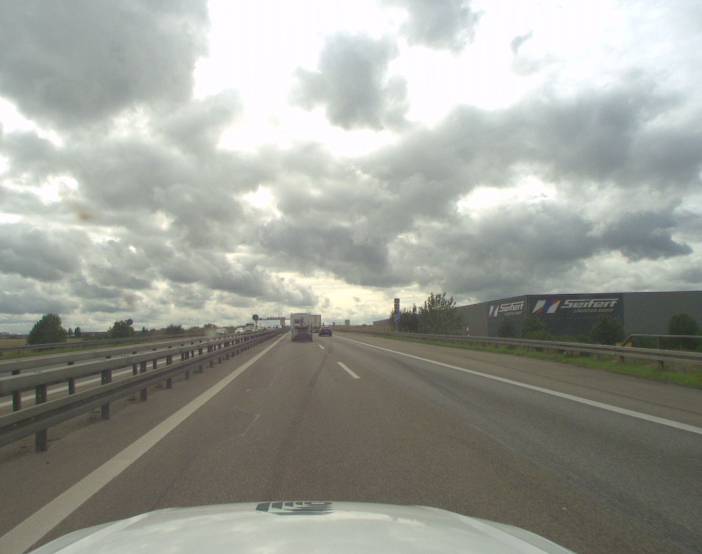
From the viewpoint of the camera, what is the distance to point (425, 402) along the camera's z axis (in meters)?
9.06

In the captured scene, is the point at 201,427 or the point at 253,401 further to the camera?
the point at 253,401

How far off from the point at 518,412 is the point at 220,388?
6675 mm

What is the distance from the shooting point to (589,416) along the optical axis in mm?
7758

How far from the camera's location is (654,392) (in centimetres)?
1074

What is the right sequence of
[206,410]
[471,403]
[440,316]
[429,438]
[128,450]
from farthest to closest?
[440,316]
[471,403]
[206,410]
[429,438]
[128,450]

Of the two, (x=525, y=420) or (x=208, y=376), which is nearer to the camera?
(x=525, y=420)

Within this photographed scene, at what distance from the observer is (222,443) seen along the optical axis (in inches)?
223

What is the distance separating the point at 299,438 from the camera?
19.7 feet

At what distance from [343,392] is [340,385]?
130 cm

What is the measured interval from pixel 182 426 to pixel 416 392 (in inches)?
213

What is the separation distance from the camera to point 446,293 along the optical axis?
63887 mm

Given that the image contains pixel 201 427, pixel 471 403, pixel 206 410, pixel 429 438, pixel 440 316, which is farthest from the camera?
pixel 440 316

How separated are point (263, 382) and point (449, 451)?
7.53 meters

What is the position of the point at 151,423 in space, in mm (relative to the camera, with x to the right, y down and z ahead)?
(-3154, 2259, 6770)

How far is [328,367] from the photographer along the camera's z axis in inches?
659

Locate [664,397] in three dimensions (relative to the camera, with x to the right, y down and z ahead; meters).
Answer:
(6.21, 2.43, 10.12)

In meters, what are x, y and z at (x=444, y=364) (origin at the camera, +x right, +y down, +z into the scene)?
(3.39, 3.28, 17.84)

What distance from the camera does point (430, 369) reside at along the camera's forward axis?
15.8 metres

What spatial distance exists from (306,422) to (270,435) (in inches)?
37.1

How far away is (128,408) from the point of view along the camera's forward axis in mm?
8132

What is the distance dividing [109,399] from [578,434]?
22.2 ft

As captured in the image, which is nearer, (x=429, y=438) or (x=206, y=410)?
(x=429, y=438)
